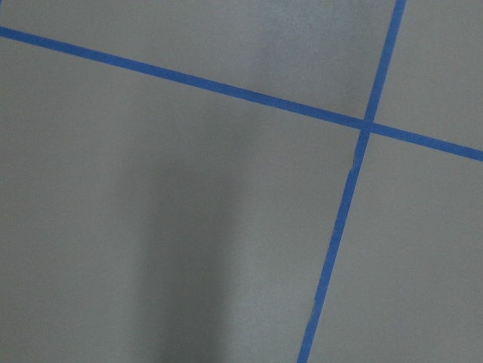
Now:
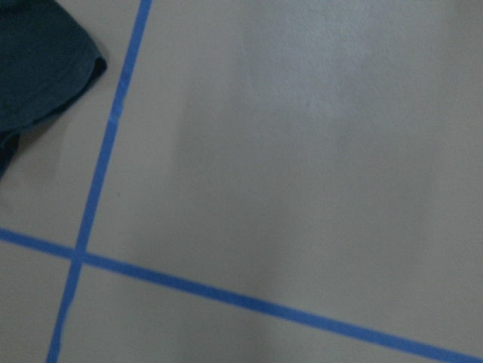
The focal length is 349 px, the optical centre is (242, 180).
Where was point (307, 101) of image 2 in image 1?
out of view
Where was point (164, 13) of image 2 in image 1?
out of view
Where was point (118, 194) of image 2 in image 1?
out of view
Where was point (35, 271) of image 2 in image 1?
out of view
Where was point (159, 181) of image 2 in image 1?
out of view
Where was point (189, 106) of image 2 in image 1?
out of view
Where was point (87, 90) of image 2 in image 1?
out of view
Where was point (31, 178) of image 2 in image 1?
out of view
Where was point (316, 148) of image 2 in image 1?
out of view
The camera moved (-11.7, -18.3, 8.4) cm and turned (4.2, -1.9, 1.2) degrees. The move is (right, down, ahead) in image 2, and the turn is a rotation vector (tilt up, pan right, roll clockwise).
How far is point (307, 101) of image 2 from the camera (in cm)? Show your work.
Same point in image 1: out of view, so can't triangulate
Depth by eye ≈ 29.1 cm
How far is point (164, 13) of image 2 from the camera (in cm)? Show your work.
Same point in image 1: out of view, so can't triangulate
Depth by eye ≈ 30.4 cm
